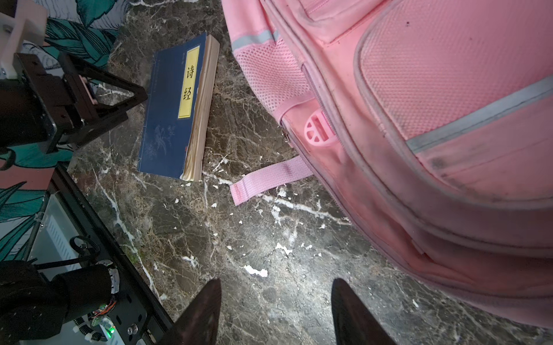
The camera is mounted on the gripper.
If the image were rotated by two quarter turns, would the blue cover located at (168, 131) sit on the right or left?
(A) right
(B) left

A

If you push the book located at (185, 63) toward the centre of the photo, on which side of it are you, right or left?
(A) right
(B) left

B

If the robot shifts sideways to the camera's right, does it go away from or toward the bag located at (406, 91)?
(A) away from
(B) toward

B

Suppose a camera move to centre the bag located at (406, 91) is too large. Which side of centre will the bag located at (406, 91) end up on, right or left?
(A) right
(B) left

B

